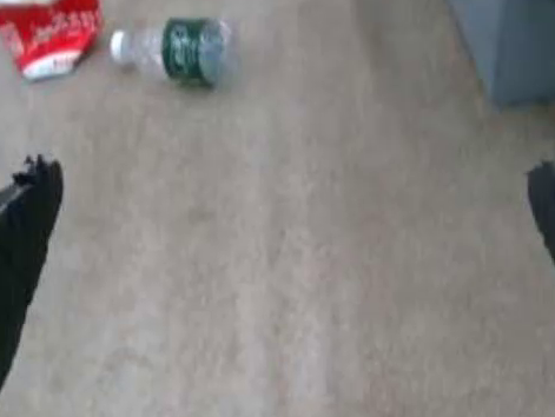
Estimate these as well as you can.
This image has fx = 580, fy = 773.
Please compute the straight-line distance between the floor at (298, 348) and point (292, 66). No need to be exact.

About 0.30 m.

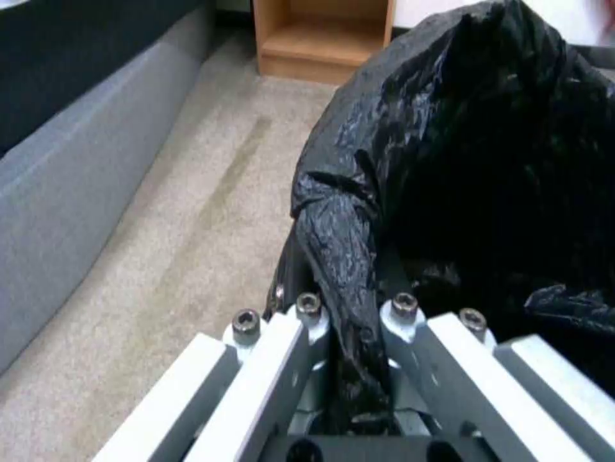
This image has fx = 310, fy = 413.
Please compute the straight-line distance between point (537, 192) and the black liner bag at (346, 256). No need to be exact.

About 0.15 m.

